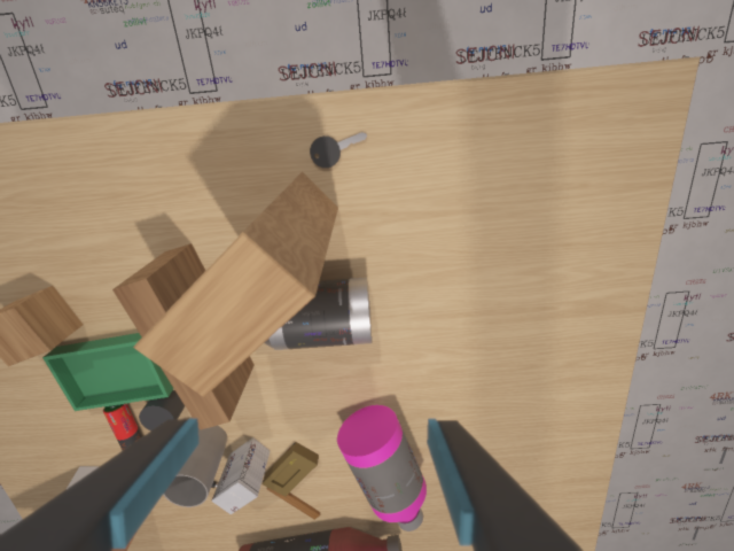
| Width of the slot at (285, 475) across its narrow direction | 0.016 m |
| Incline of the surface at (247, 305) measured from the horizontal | 0° |
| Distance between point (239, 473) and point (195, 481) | 0.051 m |
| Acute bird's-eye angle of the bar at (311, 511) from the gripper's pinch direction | 43° |
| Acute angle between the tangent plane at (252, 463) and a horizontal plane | 90° |
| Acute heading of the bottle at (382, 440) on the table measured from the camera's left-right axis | 69° |
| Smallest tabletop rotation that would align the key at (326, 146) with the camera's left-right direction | 39° |
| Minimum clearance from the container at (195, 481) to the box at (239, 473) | 0.009 m |
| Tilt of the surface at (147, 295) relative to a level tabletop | 1° |
